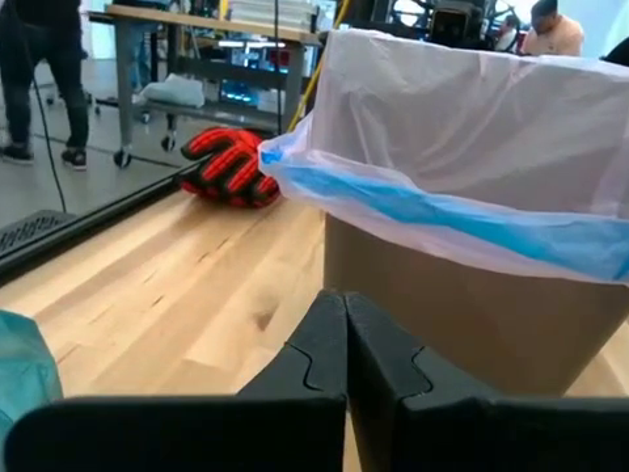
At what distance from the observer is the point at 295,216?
577 millimetres

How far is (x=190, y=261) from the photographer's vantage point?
0.442m

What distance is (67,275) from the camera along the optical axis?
39.4cm

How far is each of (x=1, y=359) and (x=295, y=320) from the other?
0.226 metres

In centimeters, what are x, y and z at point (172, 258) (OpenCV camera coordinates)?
(-14.9, 2.4, 44.3)

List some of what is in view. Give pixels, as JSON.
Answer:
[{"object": "bin", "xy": [464, 329]}]

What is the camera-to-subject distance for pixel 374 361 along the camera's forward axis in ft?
0.241

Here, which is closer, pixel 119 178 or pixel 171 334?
pixel 171 334

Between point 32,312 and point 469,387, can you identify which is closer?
point 469,387

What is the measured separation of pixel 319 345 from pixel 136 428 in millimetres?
44

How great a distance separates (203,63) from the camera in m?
3.646

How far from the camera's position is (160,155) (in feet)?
10.641

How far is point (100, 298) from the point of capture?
0.371 meters

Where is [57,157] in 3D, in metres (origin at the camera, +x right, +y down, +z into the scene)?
(-1.846, -0.558, 3.008)

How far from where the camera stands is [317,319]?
0.087 meters

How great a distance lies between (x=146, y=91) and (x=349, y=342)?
400.6 centimetres

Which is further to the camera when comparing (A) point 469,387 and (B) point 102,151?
(B) point 102,151

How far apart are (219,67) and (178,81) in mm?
377
